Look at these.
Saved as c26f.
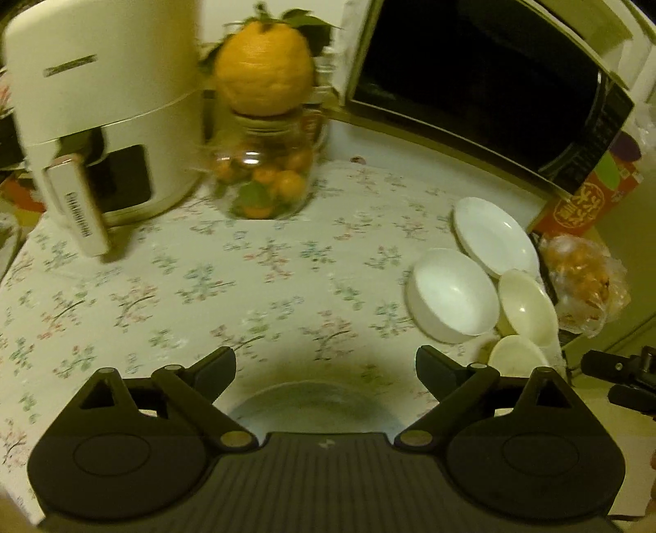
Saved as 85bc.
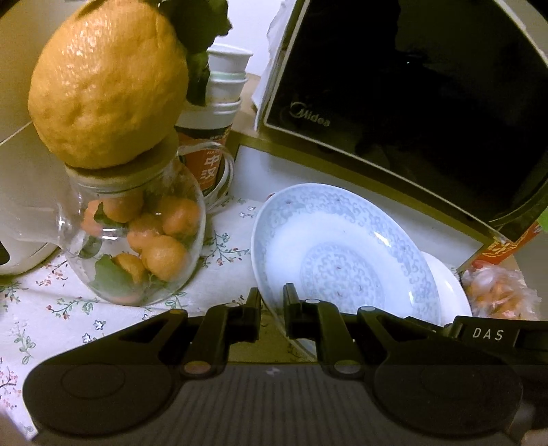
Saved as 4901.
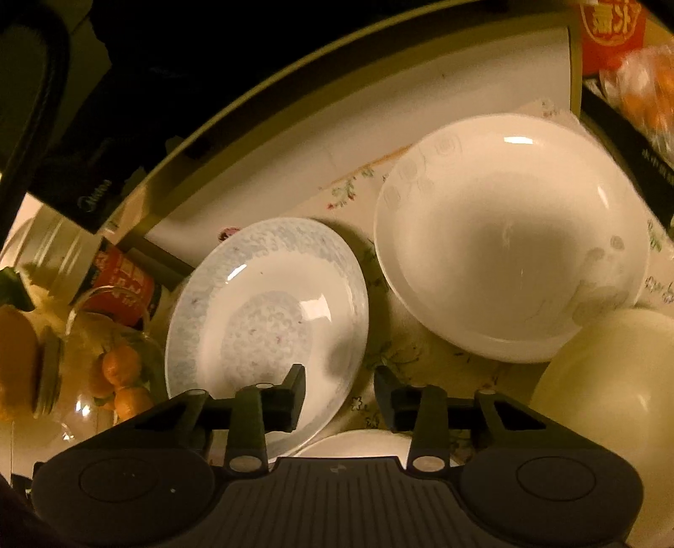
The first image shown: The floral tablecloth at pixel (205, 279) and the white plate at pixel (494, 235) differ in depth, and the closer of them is the floral tablecloth.
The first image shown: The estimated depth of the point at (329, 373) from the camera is 270 mm.
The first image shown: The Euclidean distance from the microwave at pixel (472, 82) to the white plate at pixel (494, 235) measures 265 mm.
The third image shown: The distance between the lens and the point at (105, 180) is 177 mm.
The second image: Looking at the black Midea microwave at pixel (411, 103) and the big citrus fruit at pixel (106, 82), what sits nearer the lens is the big citrus fruit.
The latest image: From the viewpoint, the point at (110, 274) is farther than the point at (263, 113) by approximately 51 mm.
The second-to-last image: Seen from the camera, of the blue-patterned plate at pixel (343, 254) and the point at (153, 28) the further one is the blue-patterned plate at pixel (343, 254).
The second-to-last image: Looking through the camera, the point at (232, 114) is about 219 mm away.
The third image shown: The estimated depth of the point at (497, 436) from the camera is 61 mm.
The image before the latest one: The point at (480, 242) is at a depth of 359 mm.
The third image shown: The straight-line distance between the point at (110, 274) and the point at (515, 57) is 439 mm.
